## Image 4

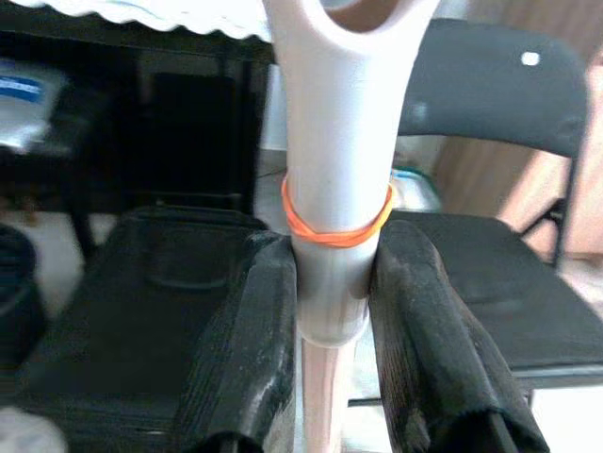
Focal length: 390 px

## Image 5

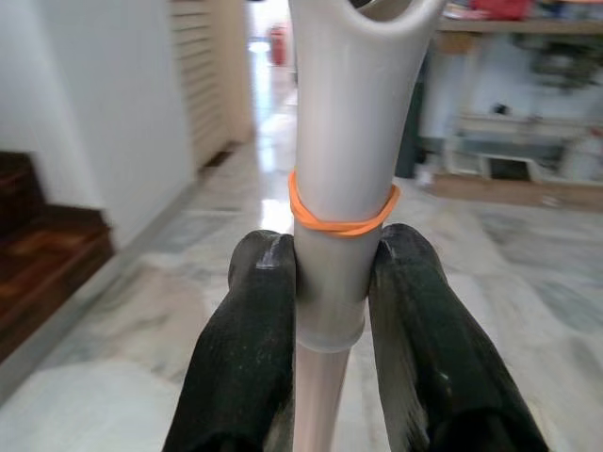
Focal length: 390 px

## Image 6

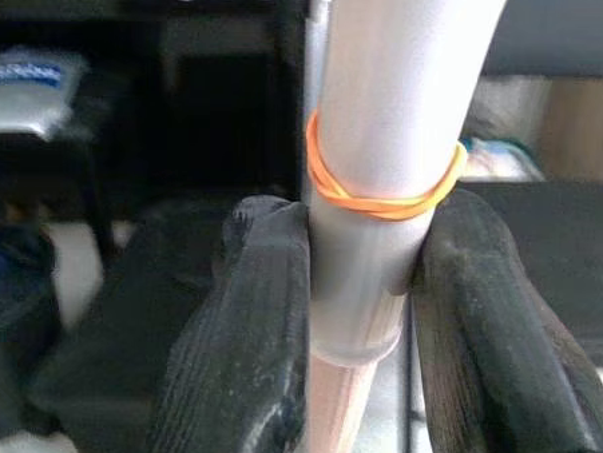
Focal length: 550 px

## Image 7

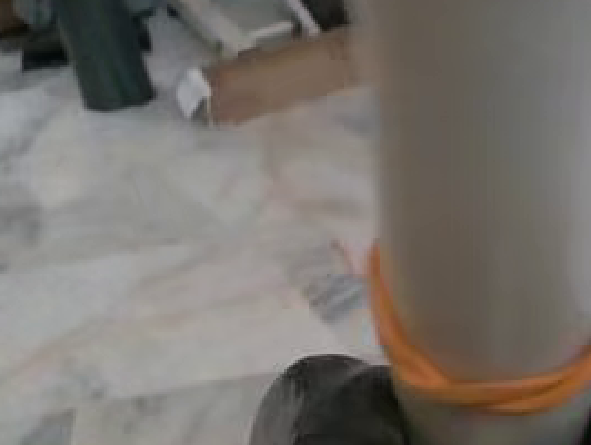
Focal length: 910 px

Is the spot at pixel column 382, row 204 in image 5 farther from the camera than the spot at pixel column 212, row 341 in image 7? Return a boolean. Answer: false
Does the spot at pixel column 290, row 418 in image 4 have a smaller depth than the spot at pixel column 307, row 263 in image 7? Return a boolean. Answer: true
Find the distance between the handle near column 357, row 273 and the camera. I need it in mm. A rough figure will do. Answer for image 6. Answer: 90
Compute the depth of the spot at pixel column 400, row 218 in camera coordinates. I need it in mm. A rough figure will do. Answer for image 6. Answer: 79
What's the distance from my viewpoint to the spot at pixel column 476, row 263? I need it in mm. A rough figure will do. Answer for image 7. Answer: 68
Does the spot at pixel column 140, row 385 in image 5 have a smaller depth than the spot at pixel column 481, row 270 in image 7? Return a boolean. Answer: false
